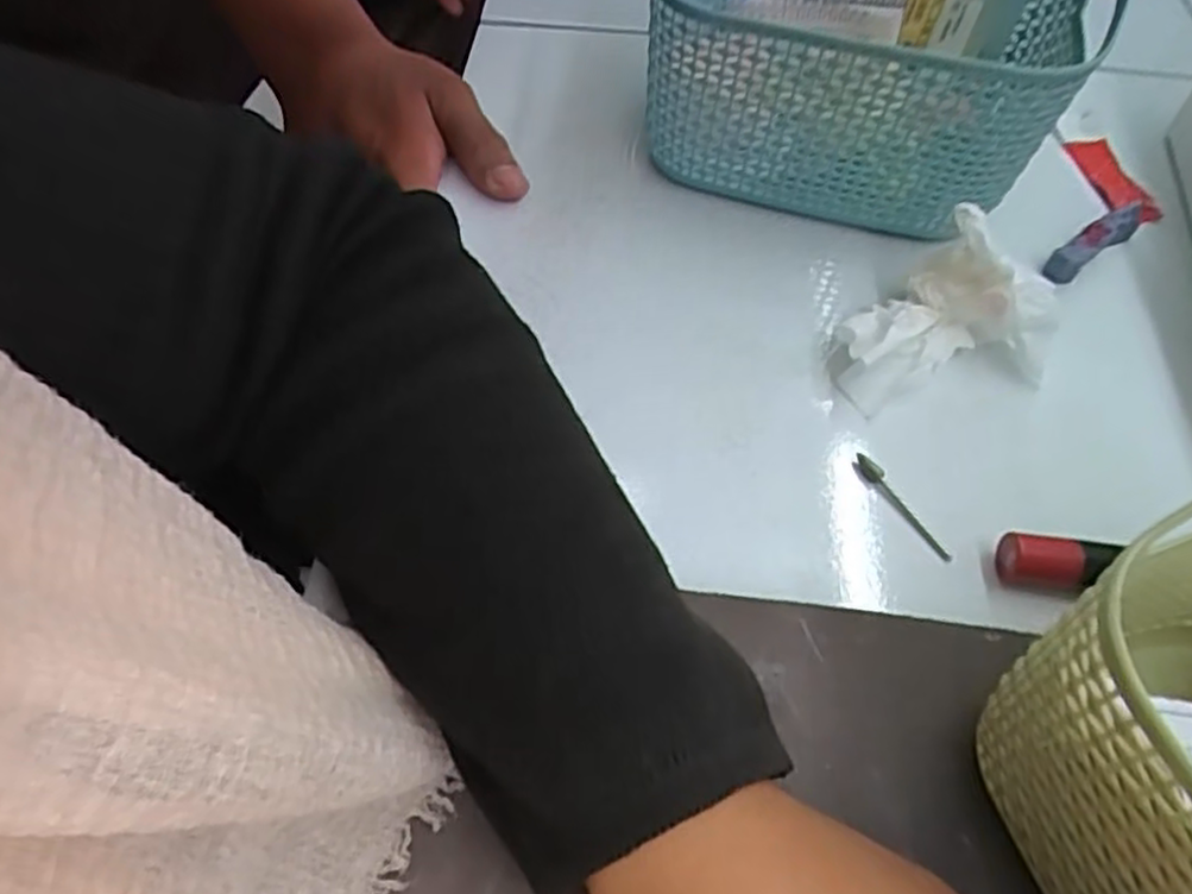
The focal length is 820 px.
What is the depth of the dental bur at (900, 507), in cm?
27.5
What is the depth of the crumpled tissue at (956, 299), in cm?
29.5
